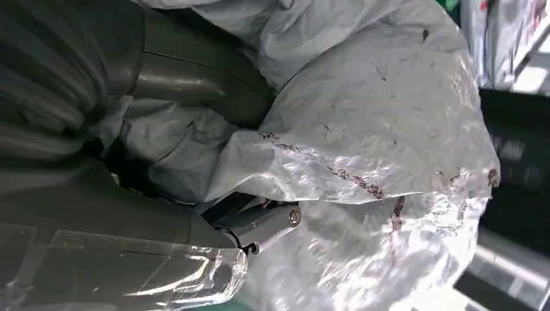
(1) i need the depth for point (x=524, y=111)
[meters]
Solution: approx. 0.237m
